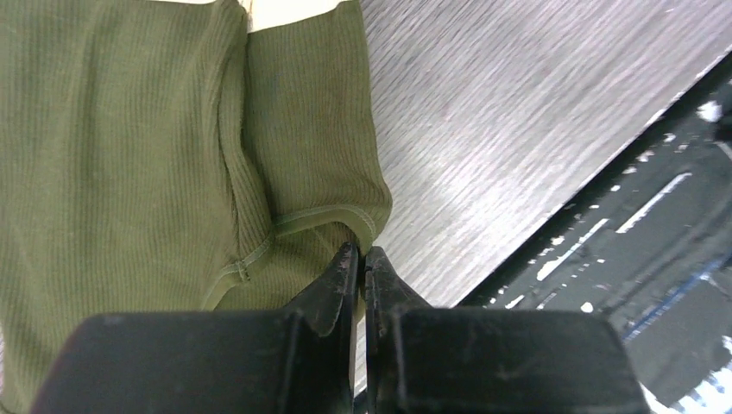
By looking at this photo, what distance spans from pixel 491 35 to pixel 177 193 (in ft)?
0.49

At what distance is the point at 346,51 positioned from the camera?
0.505 feet

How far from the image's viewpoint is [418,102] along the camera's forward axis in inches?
6.37

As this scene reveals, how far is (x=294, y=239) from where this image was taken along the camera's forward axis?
0.544 feet

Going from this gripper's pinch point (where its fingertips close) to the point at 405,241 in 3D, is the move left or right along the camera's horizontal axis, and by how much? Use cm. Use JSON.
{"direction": "right", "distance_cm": 2.1}

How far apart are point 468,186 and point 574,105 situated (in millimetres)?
57

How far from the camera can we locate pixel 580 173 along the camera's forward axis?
0.548 feet

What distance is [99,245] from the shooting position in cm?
16.3

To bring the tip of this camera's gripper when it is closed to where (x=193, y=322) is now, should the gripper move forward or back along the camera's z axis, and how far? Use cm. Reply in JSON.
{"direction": "back", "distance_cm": 11.5}

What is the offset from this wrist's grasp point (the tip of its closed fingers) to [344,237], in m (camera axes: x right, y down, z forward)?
(-0.007, -0.006, 0.012)

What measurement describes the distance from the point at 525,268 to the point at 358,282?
99 millimetres

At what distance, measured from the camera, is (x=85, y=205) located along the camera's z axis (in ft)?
0.52

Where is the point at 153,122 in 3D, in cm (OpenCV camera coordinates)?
(-9.1, -3.7, 15.8)

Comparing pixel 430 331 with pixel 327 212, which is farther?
pixel 327 212

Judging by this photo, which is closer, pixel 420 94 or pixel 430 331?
pixel 430 331

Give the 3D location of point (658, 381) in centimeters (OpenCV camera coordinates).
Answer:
(14.4, 8.5, 18.2)

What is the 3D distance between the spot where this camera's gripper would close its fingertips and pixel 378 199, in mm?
26

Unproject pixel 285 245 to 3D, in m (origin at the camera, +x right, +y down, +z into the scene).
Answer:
(-0.036, 0.016, 0.165)

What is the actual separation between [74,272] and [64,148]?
5.4 centimetres

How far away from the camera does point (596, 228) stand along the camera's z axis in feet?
0.56

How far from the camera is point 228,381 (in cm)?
3.1

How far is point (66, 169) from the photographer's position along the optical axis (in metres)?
0.15

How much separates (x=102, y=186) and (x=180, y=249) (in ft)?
0.14

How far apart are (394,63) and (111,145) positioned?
126 mm
